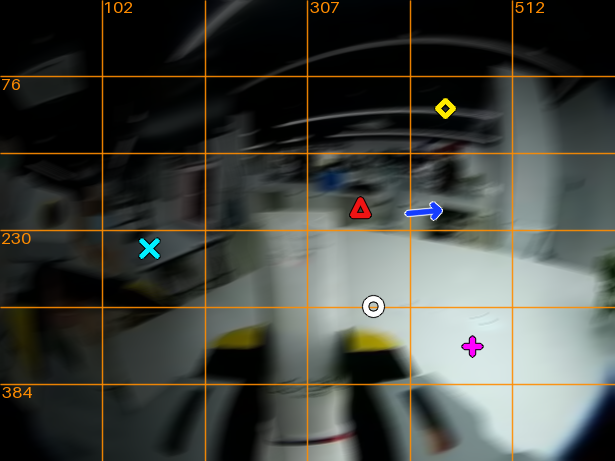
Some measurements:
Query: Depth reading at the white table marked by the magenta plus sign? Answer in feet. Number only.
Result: 1
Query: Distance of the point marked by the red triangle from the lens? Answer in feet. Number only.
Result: 9
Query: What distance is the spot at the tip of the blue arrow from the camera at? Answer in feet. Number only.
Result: 9
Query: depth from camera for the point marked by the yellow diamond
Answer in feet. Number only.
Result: 11
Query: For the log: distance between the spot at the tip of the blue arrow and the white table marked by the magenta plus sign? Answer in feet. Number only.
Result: 10
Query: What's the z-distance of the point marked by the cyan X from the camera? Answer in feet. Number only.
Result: 2
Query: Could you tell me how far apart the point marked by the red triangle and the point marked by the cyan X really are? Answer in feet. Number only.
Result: 8
